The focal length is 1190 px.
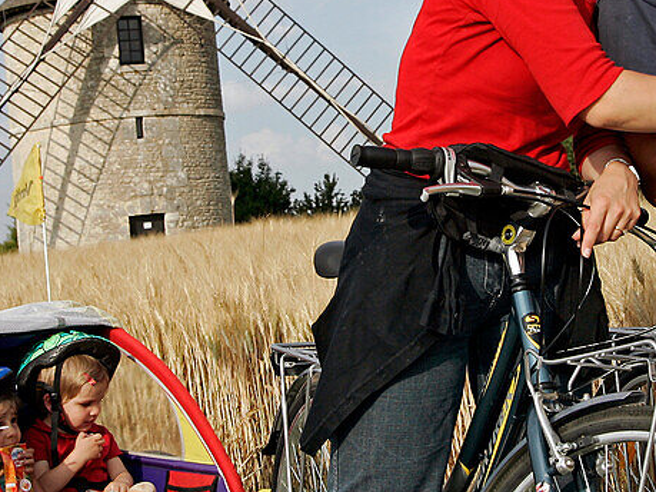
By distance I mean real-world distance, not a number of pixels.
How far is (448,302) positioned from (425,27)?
1.76 ft

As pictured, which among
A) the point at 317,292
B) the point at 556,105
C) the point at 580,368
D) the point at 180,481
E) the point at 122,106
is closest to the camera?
the point at 556,105

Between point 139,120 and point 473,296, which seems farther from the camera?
point 139,120

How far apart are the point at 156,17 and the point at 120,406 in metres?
21.9

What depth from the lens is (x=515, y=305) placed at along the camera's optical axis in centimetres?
232

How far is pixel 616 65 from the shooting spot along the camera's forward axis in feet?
7.13

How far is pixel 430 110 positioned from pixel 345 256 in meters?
0.37

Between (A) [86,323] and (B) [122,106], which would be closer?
(A) [86,323]

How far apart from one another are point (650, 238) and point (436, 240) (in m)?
0.45

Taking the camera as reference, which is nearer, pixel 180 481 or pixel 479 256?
pixel 479 256

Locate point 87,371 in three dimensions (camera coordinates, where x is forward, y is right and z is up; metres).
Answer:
(4.28, -0.83, -0.43)

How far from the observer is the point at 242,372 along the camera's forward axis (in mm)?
5541

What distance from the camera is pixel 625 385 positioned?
104 inches

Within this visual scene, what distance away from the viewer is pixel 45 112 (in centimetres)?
2683

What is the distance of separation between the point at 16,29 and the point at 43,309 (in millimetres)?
24110

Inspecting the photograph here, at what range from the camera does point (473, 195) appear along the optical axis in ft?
7.24

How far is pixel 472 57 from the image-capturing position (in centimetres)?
224

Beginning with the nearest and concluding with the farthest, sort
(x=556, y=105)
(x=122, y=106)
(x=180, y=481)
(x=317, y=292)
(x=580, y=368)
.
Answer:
(x=556, y=105) → (x=580, y=368) → (x=180, y=481) → (x=317, y=292) → (x=122, y=106)

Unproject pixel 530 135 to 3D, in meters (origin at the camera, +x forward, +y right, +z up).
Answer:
(2.33, 0.40, 0.22)

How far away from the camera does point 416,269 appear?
2311 millimetres

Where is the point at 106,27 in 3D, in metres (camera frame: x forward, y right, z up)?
(26.02, -4.80, 4.76)

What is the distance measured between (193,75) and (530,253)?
25.4m

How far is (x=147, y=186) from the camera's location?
89.2ft
